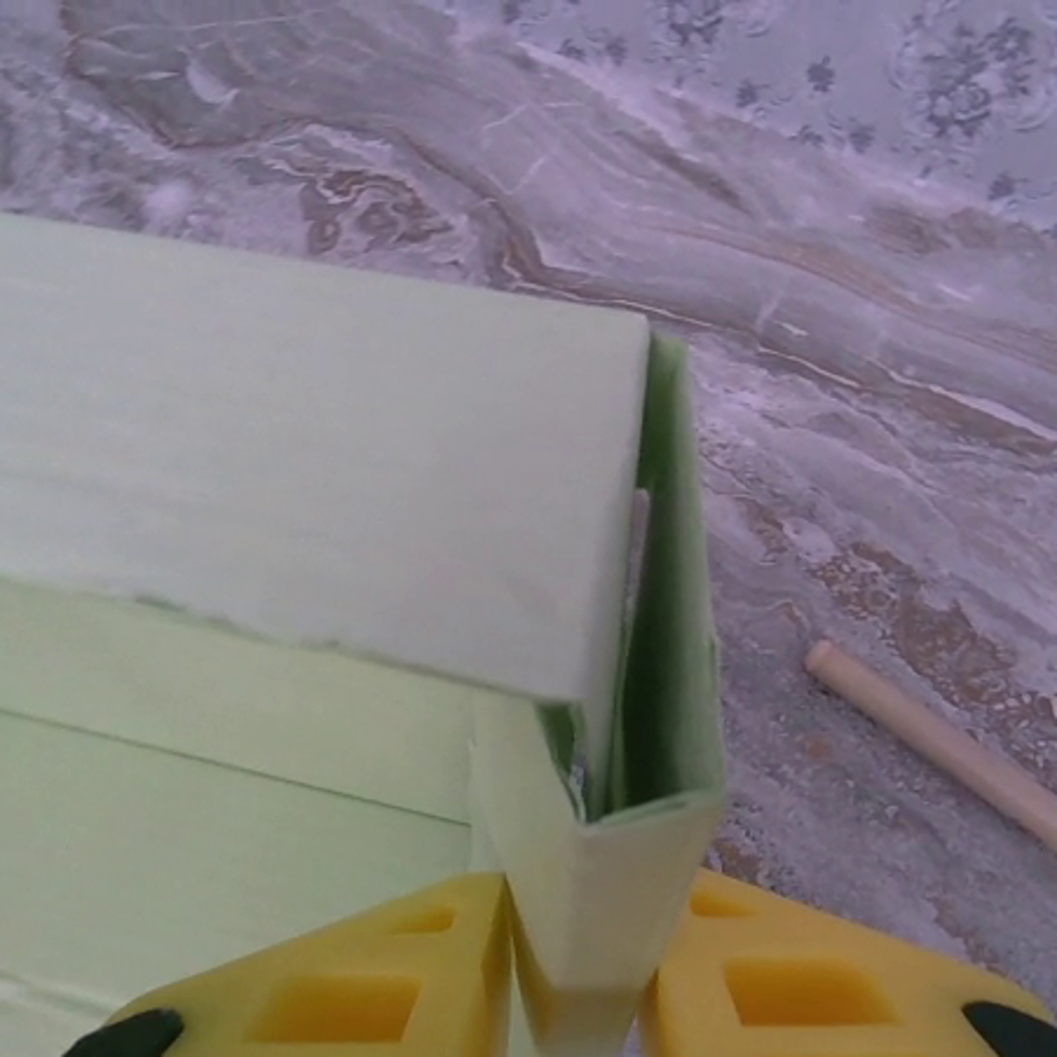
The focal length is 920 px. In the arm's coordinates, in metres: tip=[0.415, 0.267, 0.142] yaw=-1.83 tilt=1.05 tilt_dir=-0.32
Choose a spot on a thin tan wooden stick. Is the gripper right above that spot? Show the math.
Thin tan wooden stick: at (1053, 828)
Going straight down, the gripper lands at: (571, 910)
Offset right in the image ≈ 0.130 m
Offset up in the image ≈ 0.048 m
Image right, in the arm's axes = (cos(yaw), sin(yaw)) = (cos(-1.83), sin(-1.83)) = (-0.256, -0.967)
Image up, in the arm's axes = (-sin(yaw), cos(yaw)) = (0.967, -0.256)
Move = offset right × image right + offset up × image up = 0.130 × (-0.256, -0.967) + 0.048 × (0.967, -0.256) = (0.013, -0.138) m
Goal = tip + move = (0.415, 0.267) + (0.013, -0.138) = (0.428, 0.129) m
Length of the move = √(0.013² + (-0.138)²) = 0.139 m
Lined up (within 0.02 m)? 0.139 ≥ 0.02, so no
